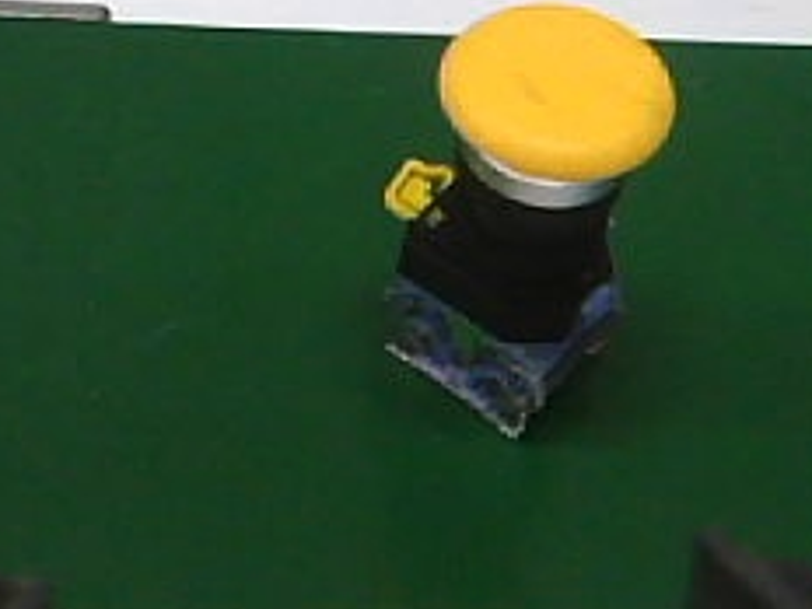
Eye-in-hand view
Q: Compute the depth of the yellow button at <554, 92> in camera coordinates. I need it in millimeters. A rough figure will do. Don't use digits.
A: Two hundred sixty-four millimetres.
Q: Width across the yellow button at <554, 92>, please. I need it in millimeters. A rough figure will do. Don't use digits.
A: Thirty-six millimetres.
